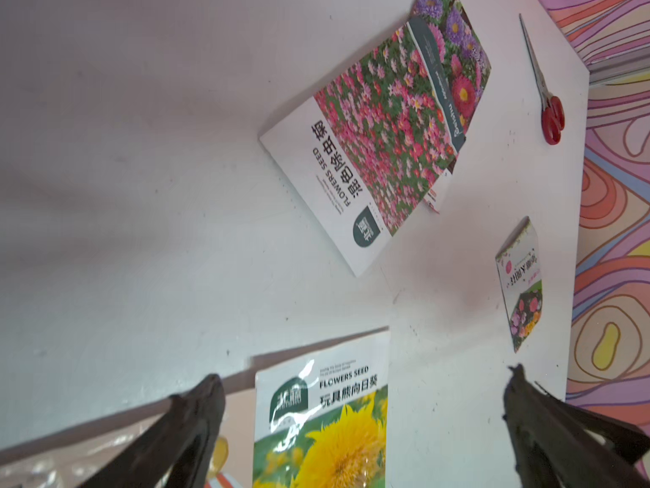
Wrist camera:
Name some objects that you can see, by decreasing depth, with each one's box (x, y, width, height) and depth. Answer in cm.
red handled scissors: [519, 14, 46, 131], 41.1 cm
small flower seed packet: [496, 218, 47, 134], 37.8 cm
yellow sunflower seed packet: [253, 331, 137, 157], 19.6 cm

